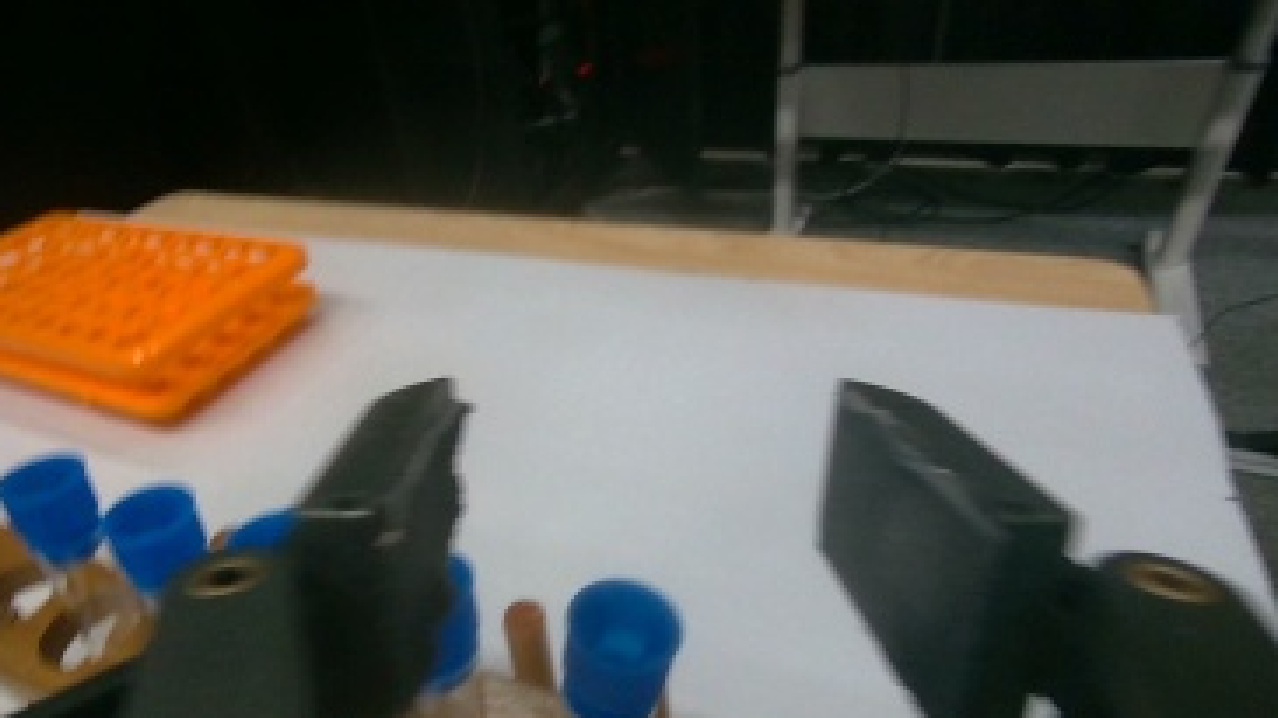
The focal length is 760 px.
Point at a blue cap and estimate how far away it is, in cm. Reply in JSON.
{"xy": [43, 492], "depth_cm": 15.5}
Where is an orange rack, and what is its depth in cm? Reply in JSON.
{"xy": [120, 313], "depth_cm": 38.9}
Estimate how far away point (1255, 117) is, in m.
1.605
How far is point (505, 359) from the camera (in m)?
0.396
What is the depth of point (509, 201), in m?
1.726
